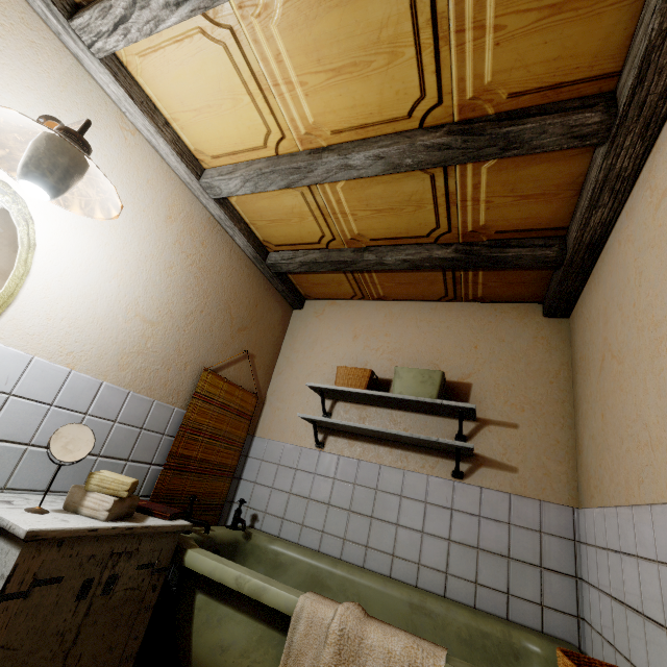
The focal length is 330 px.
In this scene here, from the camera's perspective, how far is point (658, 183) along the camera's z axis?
1.32 metres

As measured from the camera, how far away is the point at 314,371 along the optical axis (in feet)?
10.3

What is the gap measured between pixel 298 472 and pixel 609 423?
2.10 metres

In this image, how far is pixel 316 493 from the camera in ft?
8.61

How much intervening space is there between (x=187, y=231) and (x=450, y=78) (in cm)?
175

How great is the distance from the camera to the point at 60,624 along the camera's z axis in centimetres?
126

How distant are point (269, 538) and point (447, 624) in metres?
1.26

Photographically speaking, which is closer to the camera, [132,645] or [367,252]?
[132,645]

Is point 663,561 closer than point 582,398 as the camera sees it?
Yes

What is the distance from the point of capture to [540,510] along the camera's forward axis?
6.91 ft

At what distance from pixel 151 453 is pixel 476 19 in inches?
106

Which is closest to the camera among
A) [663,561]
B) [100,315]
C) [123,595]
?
[663,561]

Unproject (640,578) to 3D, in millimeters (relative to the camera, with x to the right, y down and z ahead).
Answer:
(1161, 929, 1262)

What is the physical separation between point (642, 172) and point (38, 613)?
2957mm

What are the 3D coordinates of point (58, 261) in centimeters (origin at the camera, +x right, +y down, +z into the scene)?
(-131, -35, 159)

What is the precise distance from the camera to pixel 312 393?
9.96 ft

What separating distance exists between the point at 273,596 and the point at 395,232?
85.8 inches

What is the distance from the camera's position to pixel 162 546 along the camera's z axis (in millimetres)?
1643

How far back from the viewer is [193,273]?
2320mm

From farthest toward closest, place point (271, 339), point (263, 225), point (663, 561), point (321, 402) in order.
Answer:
point (271, 339) > point (321, 402) > point (263, 225) > point (663, 561)

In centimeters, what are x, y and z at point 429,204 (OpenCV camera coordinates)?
(59, -79, 206)

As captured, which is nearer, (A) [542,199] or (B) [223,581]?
(B) [223,581]

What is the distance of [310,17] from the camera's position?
4.43 feet
